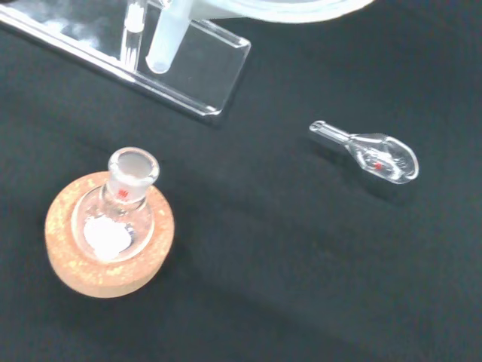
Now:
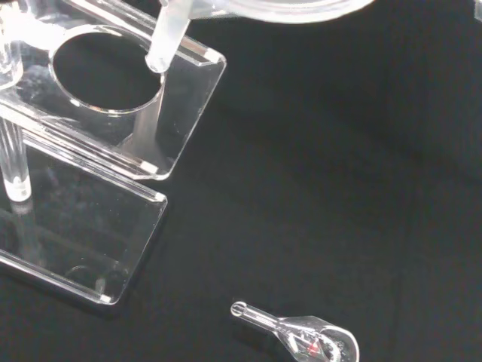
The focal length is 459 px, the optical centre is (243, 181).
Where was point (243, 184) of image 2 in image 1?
[309, 42]
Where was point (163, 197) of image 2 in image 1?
[247, 43]
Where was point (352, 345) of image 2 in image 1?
[411, 160]
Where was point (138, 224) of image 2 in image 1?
[227, 62]
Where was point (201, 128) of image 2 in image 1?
out of view
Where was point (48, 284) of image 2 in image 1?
[164, 97]
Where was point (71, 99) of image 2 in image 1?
out of view
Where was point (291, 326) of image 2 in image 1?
[360, 139]
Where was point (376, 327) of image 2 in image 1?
[428, 156]
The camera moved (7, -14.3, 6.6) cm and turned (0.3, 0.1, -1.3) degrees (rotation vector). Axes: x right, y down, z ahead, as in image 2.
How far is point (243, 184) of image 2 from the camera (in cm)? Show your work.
Same point in image 1: (309, 42)
Lens distortion: small
Corrected for the turn = (309, 42) rotated by (-0.3, -0.1, 1.3) degrees = (311, 46)
Disparity in y = 46 − 184 = -138 px
Pixels from centre = 46 − 181 = -135 px
Depth = (focal length × move down − pixels from centre × move ahead) ÷ disparity = (459 × (-14.3) − (-135) × 6.6) ÷ (-138) = (-6563.7 − (-891)) ÷ (-138) = -5672.7 ÷ (-138) = 41.1 cm
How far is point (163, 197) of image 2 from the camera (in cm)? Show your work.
Same point in image 1: (247, 43)
Lens distortion: small
Corrected for the turn = (247, 43) rotated by (-0.3, -0.1, 1.3) degrees = (249, 46)
Disparity in y = 46 − 197 = -151 px
Pixels from centre = 46 − 181 = -135 px
Depth = (focal length × move down − pixels from centre × move ahead) ÷ disparity = (459 × (-14.3) − (-135) × 6.6) ÷ (-151) = (-6563.7 − (-891)) ÷ (-151) = -5672.7 ÷ (-151) = 37.6 cm
